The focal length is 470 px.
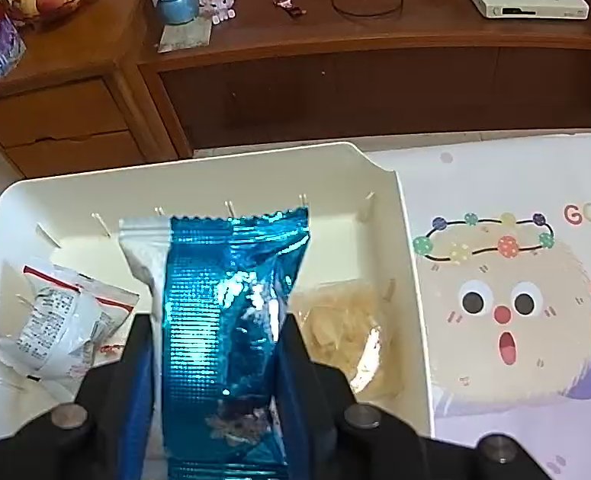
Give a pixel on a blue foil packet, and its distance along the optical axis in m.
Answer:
[226, 330], 0.108 m

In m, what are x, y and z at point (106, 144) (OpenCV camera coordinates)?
(-0.473, -0.240, 1.089)

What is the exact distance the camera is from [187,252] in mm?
116

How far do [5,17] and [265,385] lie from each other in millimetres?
1106

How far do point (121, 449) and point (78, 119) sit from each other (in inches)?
43.22

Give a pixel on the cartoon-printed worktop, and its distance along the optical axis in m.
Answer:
[554, 368], 0.311 m

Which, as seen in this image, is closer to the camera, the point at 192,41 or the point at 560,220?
the point at 560,220

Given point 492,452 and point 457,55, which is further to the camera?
point 457,55

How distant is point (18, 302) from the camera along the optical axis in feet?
1.089

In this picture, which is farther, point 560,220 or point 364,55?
point 364,55

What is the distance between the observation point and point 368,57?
102.8 centimetres

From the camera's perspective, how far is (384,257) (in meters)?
0.341

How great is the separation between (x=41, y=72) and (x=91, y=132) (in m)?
0.214

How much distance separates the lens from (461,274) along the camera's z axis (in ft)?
1.174

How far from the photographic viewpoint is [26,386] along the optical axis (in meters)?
0.324

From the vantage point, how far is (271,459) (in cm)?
10.6

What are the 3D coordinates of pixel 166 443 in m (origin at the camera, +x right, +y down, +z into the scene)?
(-0.030, 0.050, 0.103)

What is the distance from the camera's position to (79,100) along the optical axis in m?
0.942

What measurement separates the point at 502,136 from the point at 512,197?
98.5 centimetres
